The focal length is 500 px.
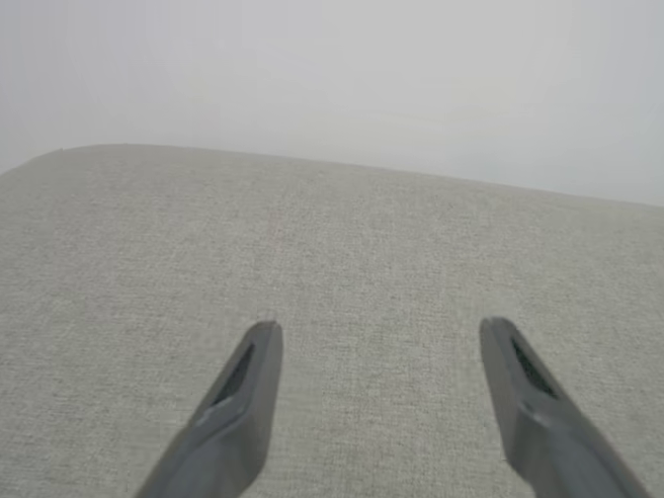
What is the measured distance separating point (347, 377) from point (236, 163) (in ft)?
0.930

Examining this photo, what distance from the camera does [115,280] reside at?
0.988 ft

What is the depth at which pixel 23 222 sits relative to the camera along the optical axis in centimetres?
36.5

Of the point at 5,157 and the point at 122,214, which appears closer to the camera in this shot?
the point at 122,214

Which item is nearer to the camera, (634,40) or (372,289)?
(372,289)

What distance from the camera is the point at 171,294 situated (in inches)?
11.42

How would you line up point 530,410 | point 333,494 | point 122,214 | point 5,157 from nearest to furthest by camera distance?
point 530,410 → point 333,494 → point 122,214 → point 5,157

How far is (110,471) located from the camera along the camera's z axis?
20.2cm

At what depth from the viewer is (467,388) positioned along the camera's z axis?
9.19 inches

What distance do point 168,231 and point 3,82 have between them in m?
0.401

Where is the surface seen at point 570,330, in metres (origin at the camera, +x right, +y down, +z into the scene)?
(0.132, 0.045, 0.266)

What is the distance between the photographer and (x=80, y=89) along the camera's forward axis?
0.592 meters

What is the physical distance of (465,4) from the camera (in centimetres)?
50.8

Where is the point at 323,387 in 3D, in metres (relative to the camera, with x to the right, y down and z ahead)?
(-0.004, 0.065, 0.234)

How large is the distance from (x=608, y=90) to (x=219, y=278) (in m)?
0.485

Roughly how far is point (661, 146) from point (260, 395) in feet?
2.104

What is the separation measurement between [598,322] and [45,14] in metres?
0.605

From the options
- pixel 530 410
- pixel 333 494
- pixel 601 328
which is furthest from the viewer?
pixel 601 328

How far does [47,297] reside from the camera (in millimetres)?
289

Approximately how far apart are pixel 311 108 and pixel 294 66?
49mm

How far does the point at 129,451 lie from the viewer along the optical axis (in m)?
0.208

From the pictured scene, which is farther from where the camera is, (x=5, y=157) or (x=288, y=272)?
(x=5, y=157)

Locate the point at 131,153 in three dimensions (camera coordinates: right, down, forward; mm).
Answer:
(-185, -89, 484)
